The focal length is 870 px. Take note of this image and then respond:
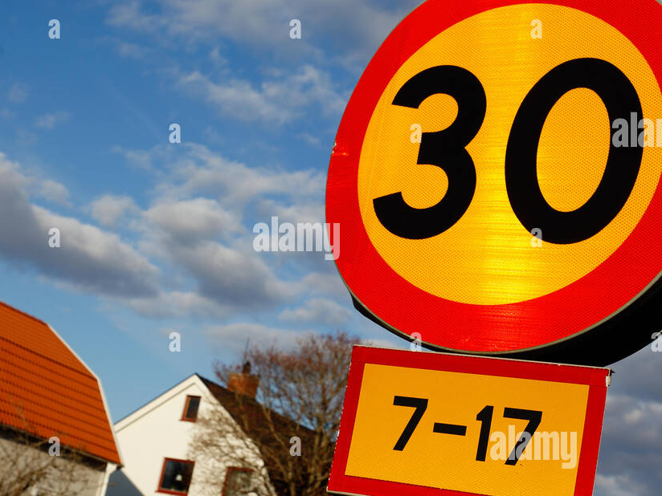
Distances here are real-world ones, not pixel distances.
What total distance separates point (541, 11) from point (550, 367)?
3.05ft

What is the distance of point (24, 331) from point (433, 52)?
94.7 ft

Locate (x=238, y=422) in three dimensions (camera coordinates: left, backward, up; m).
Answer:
(3.79, -35.20, -7.15)

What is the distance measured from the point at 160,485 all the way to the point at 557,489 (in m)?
41.0

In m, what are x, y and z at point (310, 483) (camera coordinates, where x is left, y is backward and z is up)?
(0.78, -32.85, -9.00)

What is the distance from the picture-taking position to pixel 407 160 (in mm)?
2262

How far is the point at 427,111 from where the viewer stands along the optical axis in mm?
2284

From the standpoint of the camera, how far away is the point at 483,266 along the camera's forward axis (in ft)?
6.70

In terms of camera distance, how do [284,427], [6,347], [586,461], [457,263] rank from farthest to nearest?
[284,427]
[6,347]
[457,263]
[586,461]

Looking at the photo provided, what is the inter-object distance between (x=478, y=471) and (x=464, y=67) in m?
1.06

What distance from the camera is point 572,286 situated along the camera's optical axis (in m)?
1.93

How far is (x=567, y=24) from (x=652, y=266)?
0.68 metres

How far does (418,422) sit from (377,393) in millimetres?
122

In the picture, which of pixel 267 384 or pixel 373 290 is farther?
pixel 267 384

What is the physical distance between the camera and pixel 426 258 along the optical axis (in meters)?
2.10

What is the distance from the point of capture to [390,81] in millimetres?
2413

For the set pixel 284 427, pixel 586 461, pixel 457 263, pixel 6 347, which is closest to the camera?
pixel 586 461

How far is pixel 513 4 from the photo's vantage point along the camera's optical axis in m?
2.27

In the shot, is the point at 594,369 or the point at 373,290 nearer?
the point at 594,369

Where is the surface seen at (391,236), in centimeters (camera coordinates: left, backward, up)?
(-15, -217, 3)

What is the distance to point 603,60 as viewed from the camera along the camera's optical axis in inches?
82.2

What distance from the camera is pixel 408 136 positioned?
2.29 m
